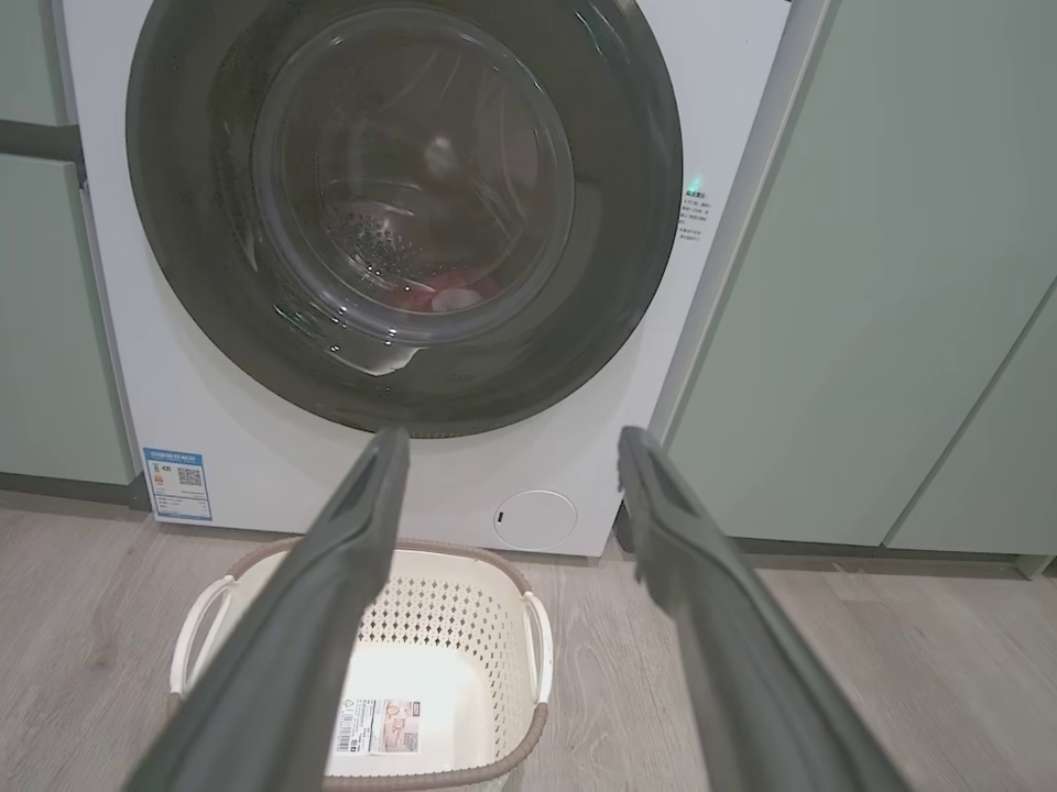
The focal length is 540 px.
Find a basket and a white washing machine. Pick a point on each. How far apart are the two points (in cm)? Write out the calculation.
Basket: at (450, 656), depth ≈ 62.1 cm
White washing machine: at (406, 183), depth ≈ 53.4 cm
Offset in the image plane ≈ 51.6 cm
Depth offset = 62.1 - 53.4 = 8.7 cm
Distance = √(offset in the image plane² + depth offset²) = √(51.6² + 8.7²) = 52.3 cm
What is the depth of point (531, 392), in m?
0.59
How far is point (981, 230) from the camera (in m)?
0.59
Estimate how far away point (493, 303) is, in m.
0.58
